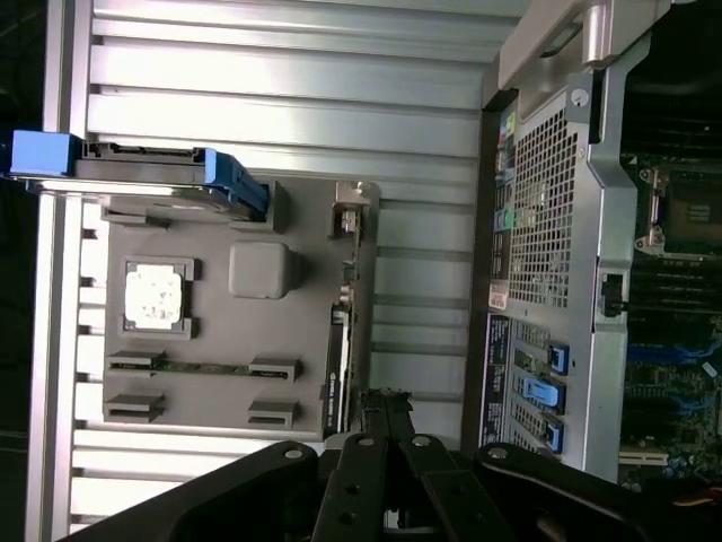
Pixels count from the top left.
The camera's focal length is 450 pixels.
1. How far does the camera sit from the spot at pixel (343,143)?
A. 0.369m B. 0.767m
A. 0.369m
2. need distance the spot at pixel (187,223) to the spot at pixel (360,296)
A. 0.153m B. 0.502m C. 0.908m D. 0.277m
A. 0.153m
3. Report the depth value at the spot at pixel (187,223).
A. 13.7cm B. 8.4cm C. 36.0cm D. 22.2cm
C. 36.0cm
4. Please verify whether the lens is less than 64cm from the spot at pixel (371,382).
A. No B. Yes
B. Yes
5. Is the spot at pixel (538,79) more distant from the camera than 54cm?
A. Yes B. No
B. No
